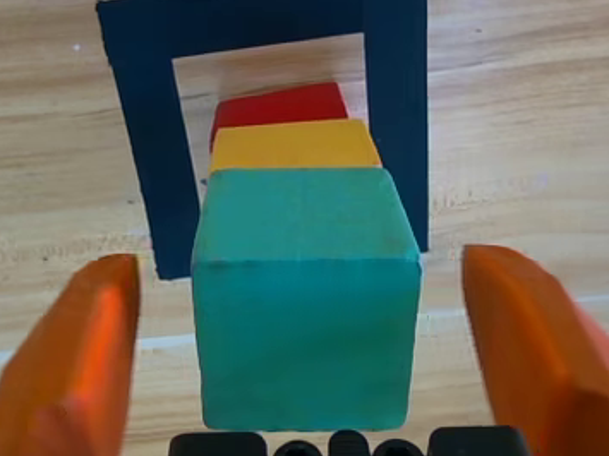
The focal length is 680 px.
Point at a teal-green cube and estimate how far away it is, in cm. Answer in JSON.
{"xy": [306, 254], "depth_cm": 11.6}
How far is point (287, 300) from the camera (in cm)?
11.8
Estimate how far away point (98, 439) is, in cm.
10.4
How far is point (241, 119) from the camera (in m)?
0.213
